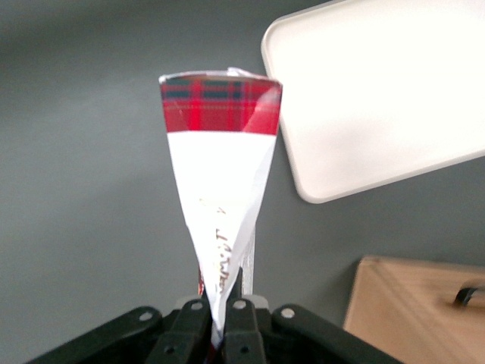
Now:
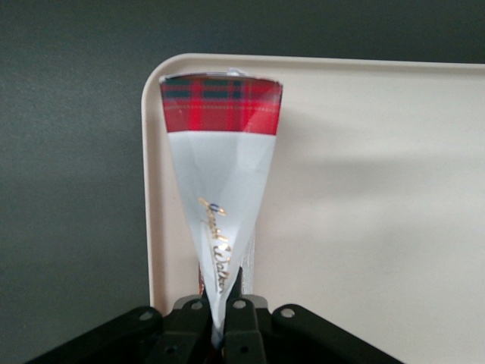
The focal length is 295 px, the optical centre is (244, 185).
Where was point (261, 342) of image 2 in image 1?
on the gripper
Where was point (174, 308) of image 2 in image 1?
on the gripper
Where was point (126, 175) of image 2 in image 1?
hidden
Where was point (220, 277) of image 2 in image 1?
moved
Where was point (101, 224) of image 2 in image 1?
hidden
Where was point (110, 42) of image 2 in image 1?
[236, 27]
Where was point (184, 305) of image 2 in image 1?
on the gripper
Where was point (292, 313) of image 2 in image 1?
on the gripper
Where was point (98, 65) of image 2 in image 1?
[233, 40]
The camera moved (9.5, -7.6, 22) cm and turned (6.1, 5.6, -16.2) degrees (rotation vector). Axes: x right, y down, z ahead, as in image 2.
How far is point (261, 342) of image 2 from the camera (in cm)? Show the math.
In image 1: it moves with the camera, so can't triangulate
Estimated depth ≈ 8.8 cm
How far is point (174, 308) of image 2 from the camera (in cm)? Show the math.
In image 1: it moves with the camera, so can't triangulate
Estimated depth ≈ 12.2 cm
